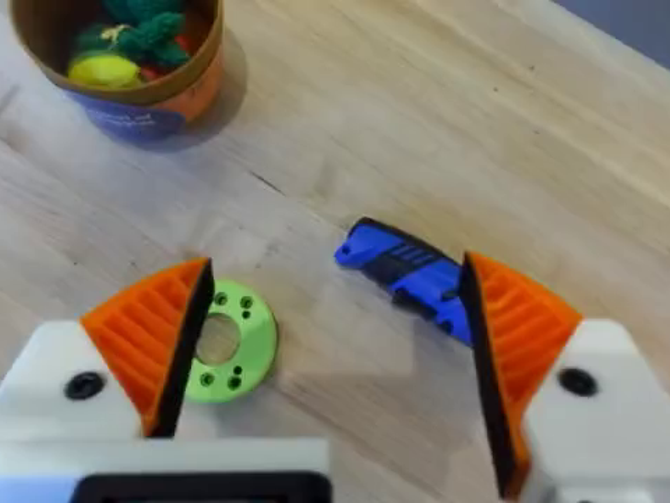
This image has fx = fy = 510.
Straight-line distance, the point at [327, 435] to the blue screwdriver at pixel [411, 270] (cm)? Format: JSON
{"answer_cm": 13.7}
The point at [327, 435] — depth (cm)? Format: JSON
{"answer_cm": 38.1}
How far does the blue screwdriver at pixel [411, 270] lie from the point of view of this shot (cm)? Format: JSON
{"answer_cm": 38.1}
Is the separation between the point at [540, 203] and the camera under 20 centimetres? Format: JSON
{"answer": false}
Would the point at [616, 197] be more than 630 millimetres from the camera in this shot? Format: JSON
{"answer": false}
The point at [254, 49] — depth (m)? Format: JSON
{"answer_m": 0.451}
